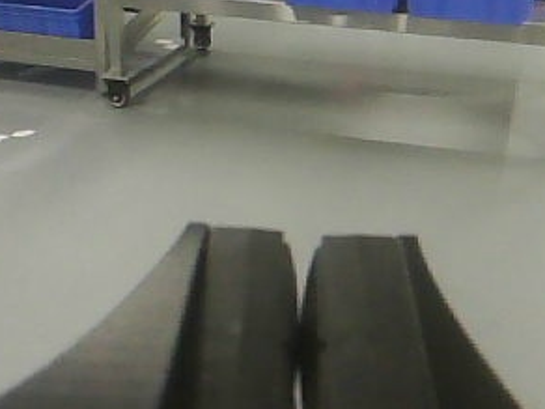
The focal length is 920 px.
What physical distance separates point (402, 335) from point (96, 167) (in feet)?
7.763

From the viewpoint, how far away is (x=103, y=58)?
2654 millimetres

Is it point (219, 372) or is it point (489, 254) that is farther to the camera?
point (489, 254)

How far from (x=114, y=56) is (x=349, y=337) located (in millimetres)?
2663

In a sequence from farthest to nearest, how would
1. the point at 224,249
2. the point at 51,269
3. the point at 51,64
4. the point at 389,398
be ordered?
the point at 51,64
the point at 51,269
the point at 224,249
the point at 389,398

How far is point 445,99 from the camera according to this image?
9.542 ft

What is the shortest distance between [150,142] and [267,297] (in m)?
2.487

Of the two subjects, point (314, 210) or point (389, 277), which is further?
point (314, 210)

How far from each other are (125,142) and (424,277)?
2484 millimetres

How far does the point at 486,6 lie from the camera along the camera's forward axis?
225.0 centimetres

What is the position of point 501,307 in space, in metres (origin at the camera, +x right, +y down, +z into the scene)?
(0.471, 0.208, 1.949)

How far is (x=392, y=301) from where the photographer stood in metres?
0.096

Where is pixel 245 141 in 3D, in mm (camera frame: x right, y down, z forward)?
(-77, -179, 2610)

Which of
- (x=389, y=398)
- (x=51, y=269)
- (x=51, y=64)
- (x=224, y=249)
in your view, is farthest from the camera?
(x=51, y=64)

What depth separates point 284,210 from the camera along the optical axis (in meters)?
2.289

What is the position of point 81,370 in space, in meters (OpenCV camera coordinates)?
(-0.016, 0.014, 0.082)

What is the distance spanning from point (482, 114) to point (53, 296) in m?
1.482

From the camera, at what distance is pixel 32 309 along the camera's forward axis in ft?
6.229

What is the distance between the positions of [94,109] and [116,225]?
2.174 feet

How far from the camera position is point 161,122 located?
270.0cm

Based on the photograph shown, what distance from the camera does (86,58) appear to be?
272.7cm

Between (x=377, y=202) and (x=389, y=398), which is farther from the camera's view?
(x=377, y=202)

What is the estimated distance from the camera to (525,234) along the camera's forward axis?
2.189 m
